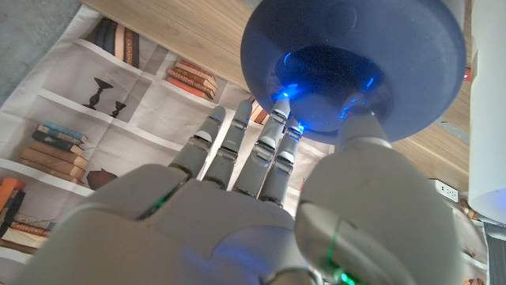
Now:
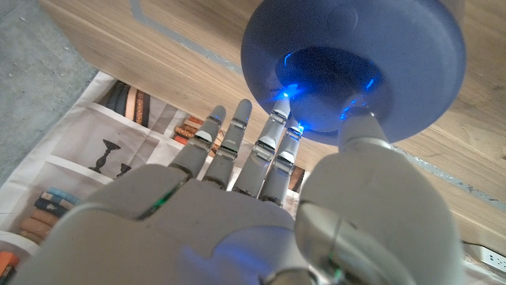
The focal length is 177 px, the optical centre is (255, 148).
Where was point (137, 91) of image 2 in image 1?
[125, 30]
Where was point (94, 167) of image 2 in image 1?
[88, 104]
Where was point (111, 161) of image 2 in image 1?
[104, 99]
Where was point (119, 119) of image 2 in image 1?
[109, 58]
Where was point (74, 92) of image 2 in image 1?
[57, 26]
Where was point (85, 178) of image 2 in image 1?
[80, 114]
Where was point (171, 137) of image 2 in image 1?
[164, 78]
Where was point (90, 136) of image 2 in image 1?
[80, 73]
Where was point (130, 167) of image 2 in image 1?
[124, 105]
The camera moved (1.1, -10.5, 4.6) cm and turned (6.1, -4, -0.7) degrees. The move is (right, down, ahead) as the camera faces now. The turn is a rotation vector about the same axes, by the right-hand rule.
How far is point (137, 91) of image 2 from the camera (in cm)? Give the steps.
Same point in image 1: (125, 30)
Lens distortion: small, but non-square pixels can throw off triangulation
Estimated depth ≈ 51.0 cm
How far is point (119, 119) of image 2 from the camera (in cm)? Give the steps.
Same point in image 1: (109, 58)
Lens distortion: small, but non-square pixels can throw off triangulation
Estimated depth ≈ 49.2 cm
